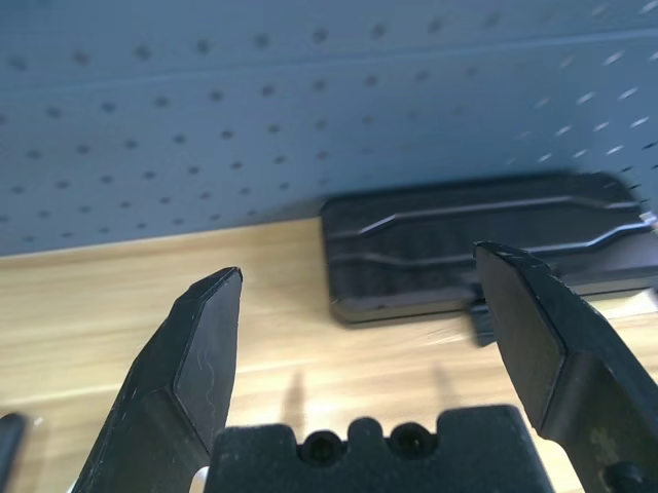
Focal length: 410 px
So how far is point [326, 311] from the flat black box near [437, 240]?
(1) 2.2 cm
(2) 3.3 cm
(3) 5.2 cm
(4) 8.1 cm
4
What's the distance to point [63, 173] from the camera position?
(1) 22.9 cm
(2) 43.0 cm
1
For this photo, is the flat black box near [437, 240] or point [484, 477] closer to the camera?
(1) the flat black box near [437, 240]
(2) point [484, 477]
2
